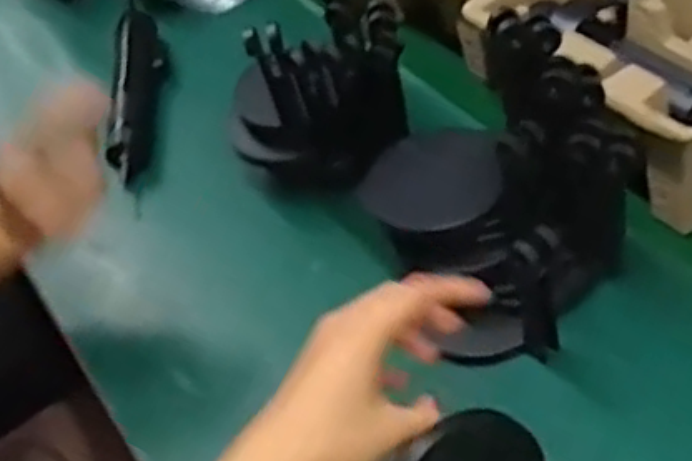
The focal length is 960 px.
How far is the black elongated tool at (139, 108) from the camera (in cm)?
86.7
